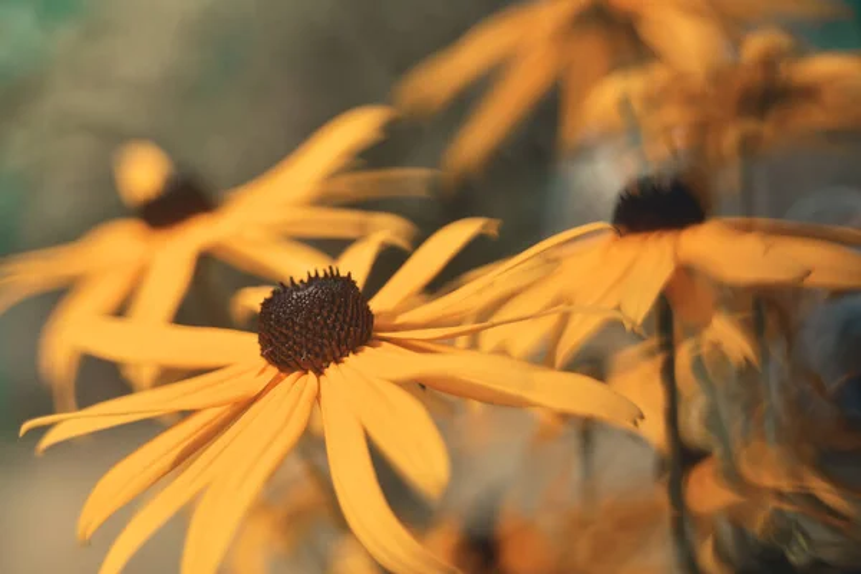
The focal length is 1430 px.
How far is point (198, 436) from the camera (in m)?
0.194
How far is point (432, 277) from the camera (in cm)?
21.4
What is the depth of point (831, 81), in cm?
21.3
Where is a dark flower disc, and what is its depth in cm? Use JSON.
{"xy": [313, 322], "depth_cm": 20.1}
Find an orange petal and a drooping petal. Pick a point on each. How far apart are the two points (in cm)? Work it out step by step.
Orange petal: at (170, 396), depth ≈ 20.4 cm
Drooping petal: at (498, 380), depth ≈ 18.6 cm
Offset across the image ≈ 4.6 cm
Depth offset = 20.4 - 18.6 = 1.8 cm
Straight-line distance = √(offset across the image² + depth offset²) = √(4.6² + 1.8²) = 4.9 cm
